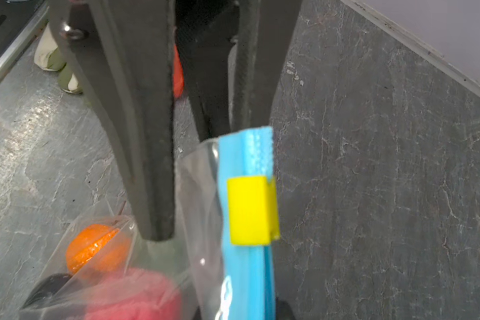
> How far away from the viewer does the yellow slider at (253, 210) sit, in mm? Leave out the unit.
80
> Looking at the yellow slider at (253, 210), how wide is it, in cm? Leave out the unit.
1.1
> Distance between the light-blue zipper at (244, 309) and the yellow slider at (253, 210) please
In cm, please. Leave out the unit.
2.0
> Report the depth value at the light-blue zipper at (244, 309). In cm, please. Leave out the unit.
7.6
